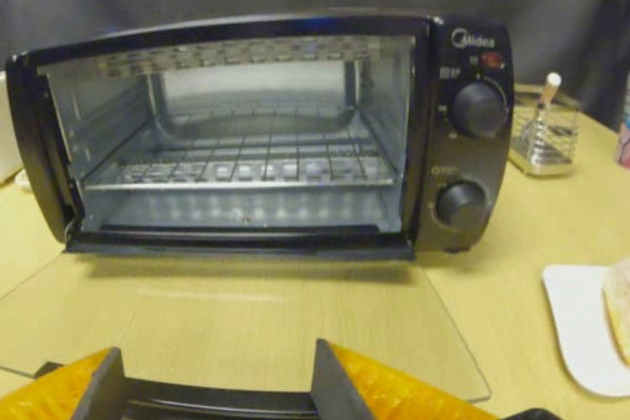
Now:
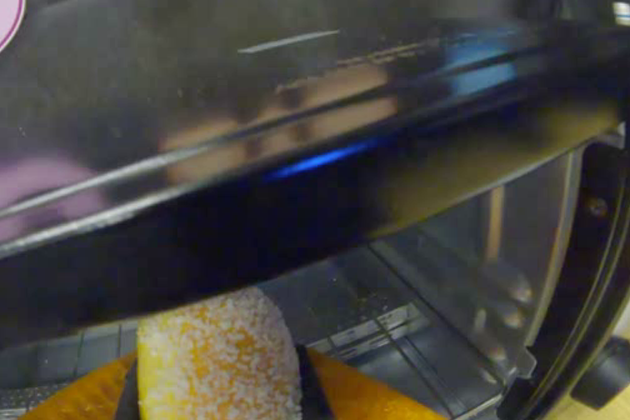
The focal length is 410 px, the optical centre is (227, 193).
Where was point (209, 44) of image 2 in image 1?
[325, 4]
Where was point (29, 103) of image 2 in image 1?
[184, 15]
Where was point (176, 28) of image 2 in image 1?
out of view
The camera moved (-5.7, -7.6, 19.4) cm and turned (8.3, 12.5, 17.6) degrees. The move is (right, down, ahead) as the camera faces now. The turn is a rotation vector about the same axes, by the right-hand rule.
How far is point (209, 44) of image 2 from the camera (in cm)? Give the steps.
Same point in image 1: (325, 4)
Lens distortion: too large to triangulate
Depth ~ 50.2 cm
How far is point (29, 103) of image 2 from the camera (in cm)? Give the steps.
Same point in image 1: (184, 15)
Lens distortion: too large to triangulate
Depth ~ 50.2 cm
